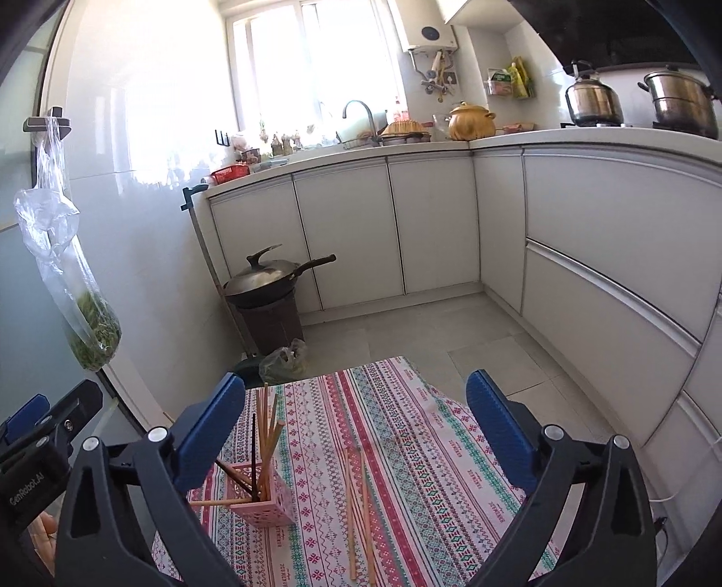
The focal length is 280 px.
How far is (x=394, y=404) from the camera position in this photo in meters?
0.517

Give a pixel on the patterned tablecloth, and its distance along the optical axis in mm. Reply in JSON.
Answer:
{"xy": [420, 455], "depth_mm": 403}

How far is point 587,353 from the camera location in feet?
1.964

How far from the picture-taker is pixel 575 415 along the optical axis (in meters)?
0.595

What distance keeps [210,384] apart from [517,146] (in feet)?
4.514

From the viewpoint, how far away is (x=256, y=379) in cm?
94.9

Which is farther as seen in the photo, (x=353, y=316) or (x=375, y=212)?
(x=353, y=316)

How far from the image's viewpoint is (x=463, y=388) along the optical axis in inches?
33.39

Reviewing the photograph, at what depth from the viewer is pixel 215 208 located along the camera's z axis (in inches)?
43.10

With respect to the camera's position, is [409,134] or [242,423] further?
[409,134]

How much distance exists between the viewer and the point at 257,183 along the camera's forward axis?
1071mm

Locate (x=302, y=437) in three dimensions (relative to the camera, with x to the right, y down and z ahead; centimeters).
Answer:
(-10.3, 26.2, 47.2)

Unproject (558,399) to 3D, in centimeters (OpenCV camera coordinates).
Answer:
(65.1, 32.5, 67.6)

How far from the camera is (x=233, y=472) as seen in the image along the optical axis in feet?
1.025

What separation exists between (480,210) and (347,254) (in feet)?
2.158

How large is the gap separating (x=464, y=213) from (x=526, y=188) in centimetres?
43.2

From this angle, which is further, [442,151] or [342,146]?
[342,146]

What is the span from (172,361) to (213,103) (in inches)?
53.86
